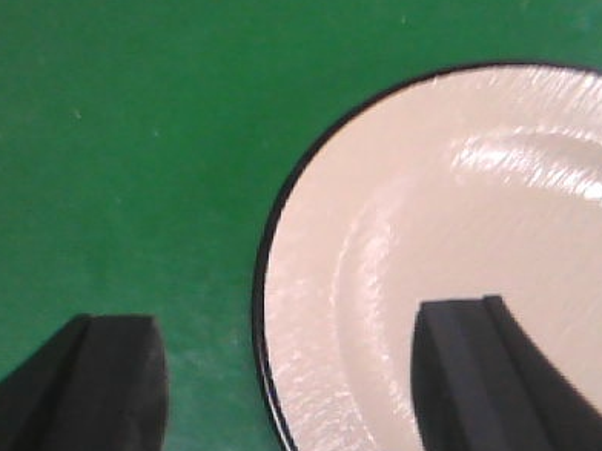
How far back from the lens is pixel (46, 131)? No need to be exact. Approximately 347 mm
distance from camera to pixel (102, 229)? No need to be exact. Approximately 325 mm
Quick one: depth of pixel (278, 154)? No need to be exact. Approximately 348 mm
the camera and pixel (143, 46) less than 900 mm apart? Yes
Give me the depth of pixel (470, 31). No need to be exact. Approximately 388 mm
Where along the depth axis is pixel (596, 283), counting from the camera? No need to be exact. Approximately 302 mm
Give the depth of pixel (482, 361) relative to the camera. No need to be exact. Approximately 99 mm
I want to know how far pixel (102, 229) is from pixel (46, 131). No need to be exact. Approximately 60 mm
